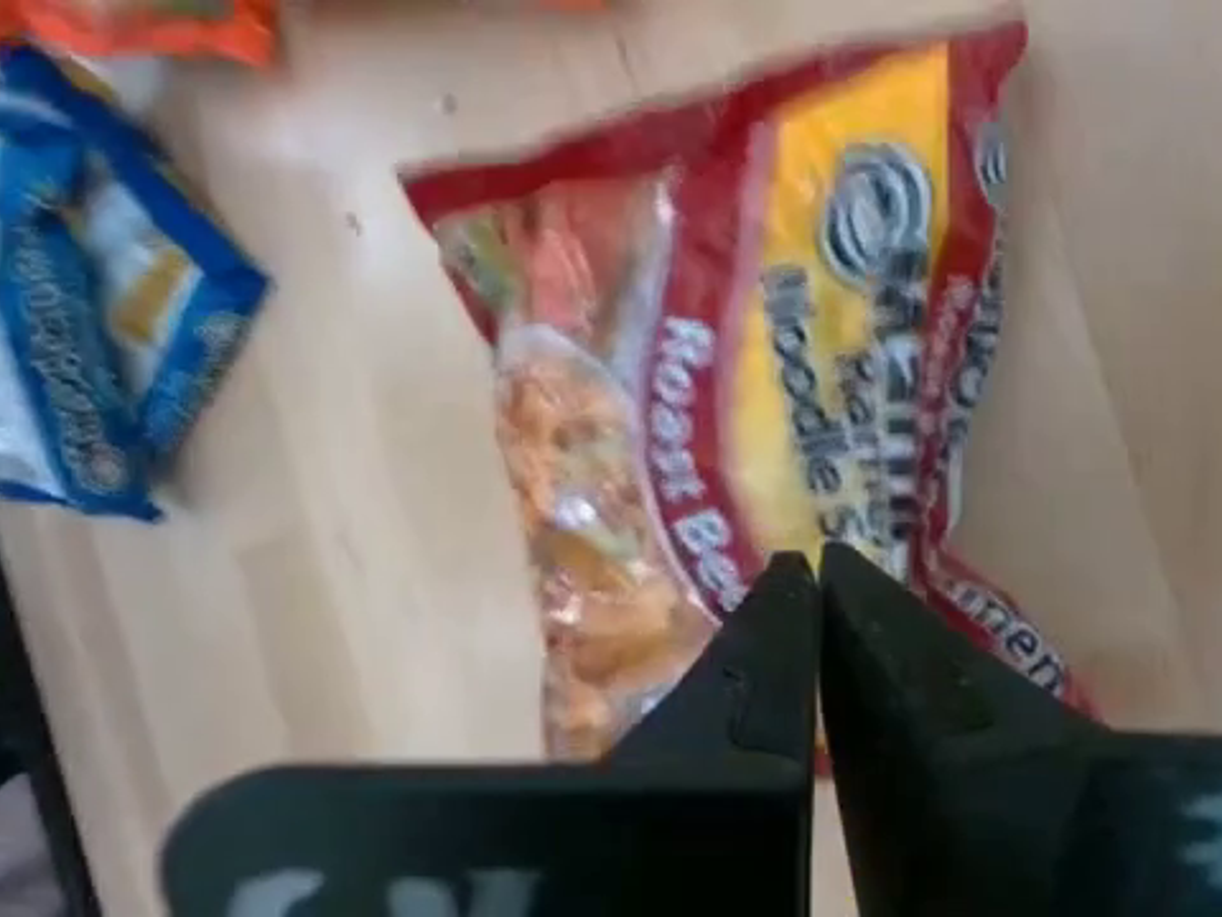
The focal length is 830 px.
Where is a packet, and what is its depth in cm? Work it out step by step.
Location: (19, 411)
Endpoints: (33, 118), (33, 500)
Apparent span = 500 - 118 = 382 px
True span ~ 12.5 cm
Depth = focal length * true span / apparent span = 830 * 12.5 / 382 = 27.2 cm
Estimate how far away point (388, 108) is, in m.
0.228
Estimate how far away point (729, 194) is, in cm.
14.4
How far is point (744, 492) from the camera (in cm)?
14.3
